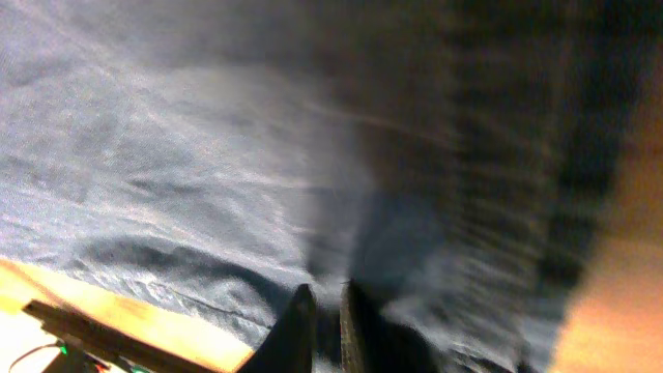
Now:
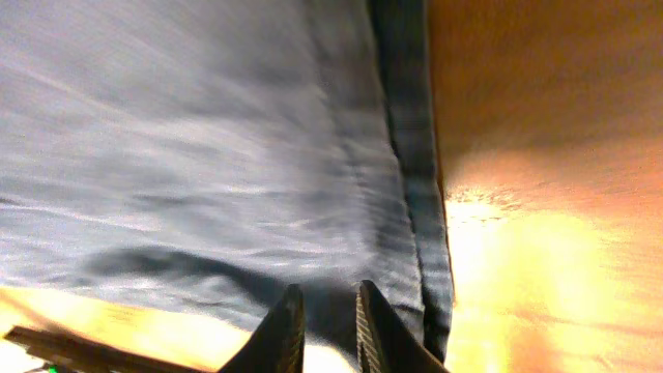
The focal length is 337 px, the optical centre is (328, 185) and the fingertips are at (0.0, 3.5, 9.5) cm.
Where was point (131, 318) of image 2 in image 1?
[140, 311]
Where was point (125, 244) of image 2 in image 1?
[123, 232]
